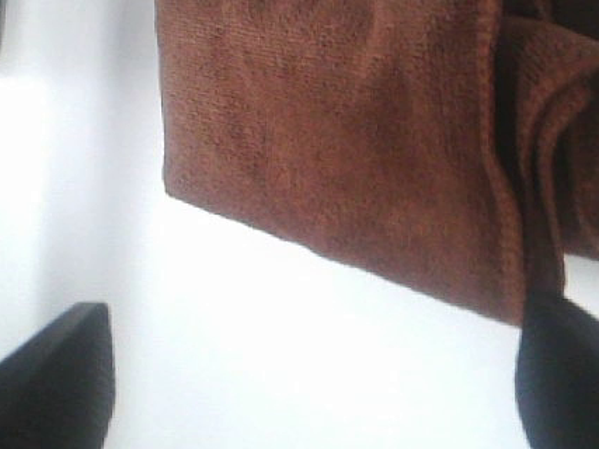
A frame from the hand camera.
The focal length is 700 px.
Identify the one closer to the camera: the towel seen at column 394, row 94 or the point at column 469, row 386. the towel seen at column 394, row 94
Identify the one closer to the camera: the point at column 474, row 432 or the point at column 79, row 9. the point at column 474, row 432
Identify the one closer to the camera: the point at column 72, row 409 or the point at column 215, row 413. the point at column 72, row 409
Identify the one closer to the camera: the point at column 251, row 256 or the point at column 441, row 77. the point at column 441, row 77
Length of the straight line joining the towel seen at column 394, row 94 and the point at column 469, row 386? 116 millimeters
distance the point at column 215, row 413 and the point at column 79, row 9 230 millimeters
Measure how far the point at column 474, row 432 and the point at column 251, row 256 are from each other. 121 millimeters
